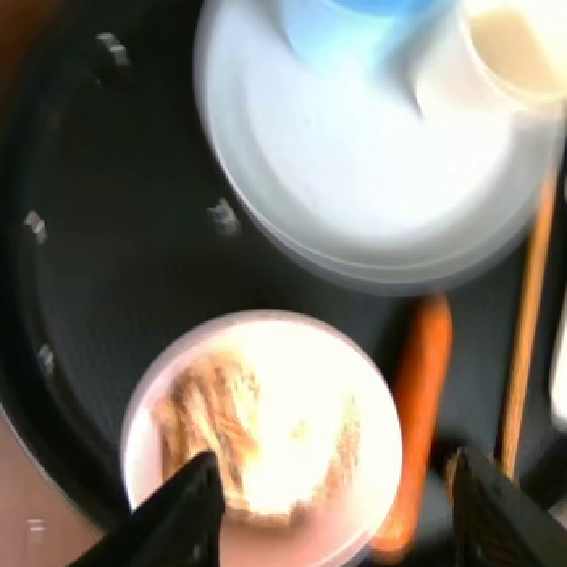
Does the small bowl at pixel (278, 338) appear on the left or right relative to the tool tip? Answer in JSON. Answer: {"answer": "left"}
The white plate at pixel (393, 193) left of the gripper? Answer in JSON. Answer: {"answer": false}
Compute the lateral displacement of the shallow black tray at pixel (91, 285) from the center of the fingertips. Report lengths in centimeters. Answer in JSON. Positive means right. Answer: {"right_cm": -12.2}
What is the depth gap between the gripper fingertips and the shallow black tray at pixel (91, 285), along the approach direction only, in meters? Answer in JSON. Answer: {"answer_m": 0.160}
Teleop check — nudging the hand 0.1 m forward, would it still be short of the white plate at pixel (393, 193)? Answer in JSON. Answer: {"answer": true}
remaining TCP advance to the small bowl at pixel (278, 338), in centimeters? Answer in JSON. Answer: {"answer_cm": 13.2}
